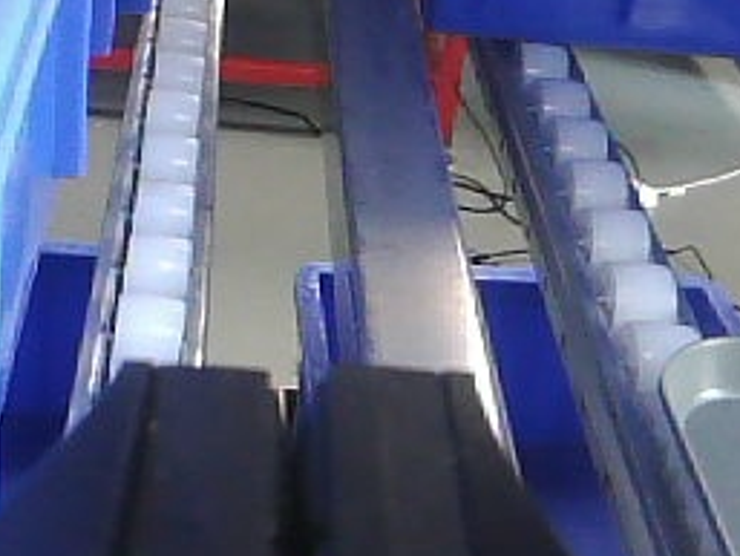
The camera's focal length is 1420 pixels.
what depth is the point at 686,338 at
Options: 49.8 cm | 100.8 cm | 12.2 cm | 24.6 cm
49.8 cm
Is the point at 50,499 at less than 5 cm from the camera?
Options: No | Yes
No
I wonder if the point at 712,398 is further away from the camera than the point at 346,30.
Options: No | Yes
No
Any idea how far the point at 182,73 is from the point at 205,131?
Options: 2.6 cm | 4.4 cm
4.4 cm
What's the depth of the point at 205,131 in this frame?
Options: 59.8 cm | 36.7 cm
59.8 cm
is the point at 182,73 nearer to camera compared to the point at 370,548
Options: No | Yes
No
How far is the point at 686,338 to the point at 50,499?
Options: 19.6 cm | 92.7 cm | 201.5 cm | 42.6 cm
42.6 cm
